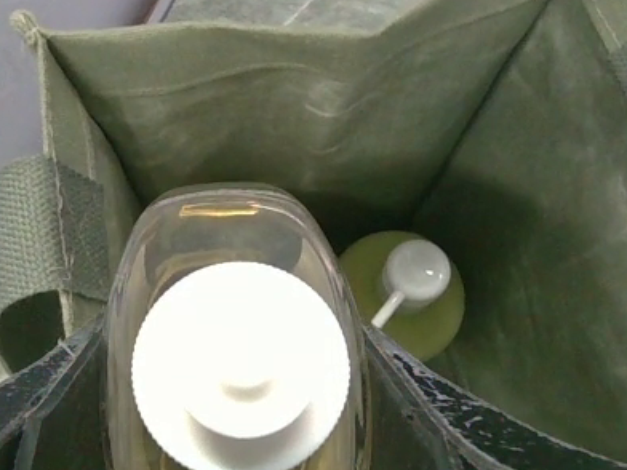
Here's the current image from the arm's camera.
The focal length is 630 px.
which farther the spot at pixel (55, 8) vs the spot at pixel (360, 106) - the spot at pixel (55, 8)
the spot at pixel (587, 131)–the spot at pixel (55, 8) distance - 35.7 cm
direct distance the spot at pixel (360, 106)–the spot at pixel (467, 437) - 17.9 cm
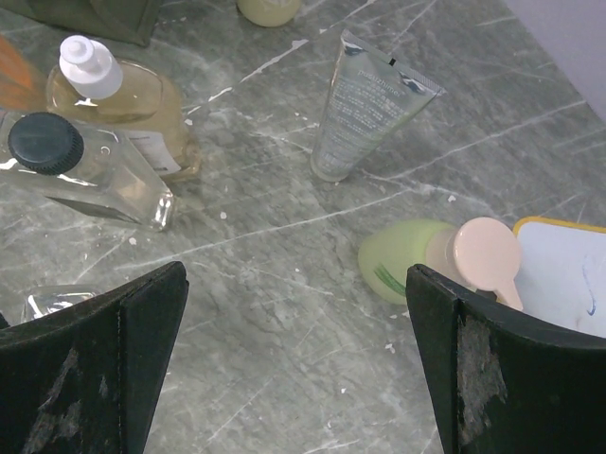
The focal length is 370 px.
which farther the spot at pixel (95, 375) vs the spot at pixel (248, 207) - the spot at pixel (248, 207)
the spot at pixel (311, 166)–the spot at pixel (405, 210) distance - 12.1 cm
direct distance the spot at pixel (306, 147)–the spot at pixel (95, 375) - 36.9 cm
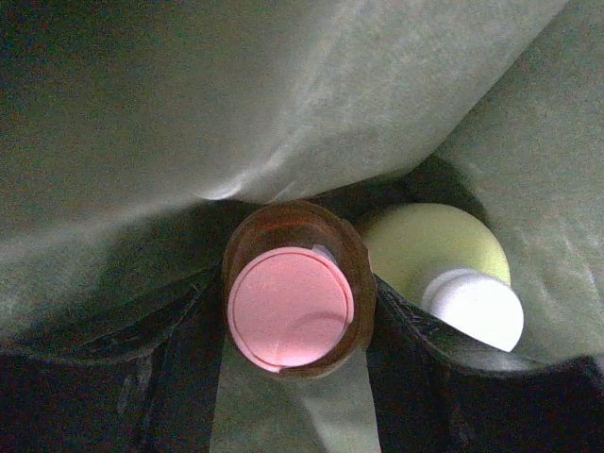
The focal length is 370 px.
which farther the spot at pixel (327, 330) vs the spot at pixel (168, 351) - the spot at pixel (327, 330)
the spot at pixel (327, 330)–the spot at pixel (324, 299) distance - 0.9 cm
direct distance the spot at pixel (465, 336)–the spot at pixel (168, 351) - 6.7 cm
